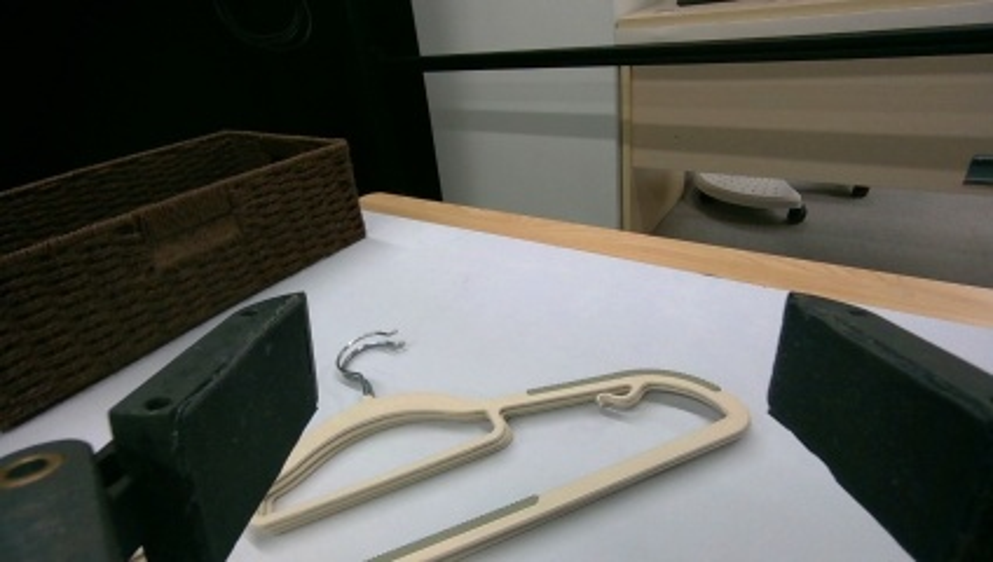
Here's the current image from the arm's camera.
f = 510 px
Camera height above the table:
23.7 cm
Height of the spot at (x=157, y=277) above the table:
6.4 cm
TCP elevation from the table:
17.6 cm
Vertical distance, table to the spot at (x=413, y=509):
0.0 cm
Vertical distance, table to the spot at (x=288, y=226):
5.7 cm
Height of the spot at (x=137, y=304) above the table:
4.9 cm
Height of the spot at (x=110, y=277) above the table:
8.0 cm
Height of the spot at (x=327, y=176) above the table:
9.1 cm
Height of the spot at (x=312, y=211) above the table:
6.2 cm
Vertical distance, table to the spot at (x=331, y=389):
0.0 cm
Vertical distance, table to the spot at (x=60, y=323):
6.1 cm
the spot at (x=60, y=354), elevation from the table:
3.8 cm
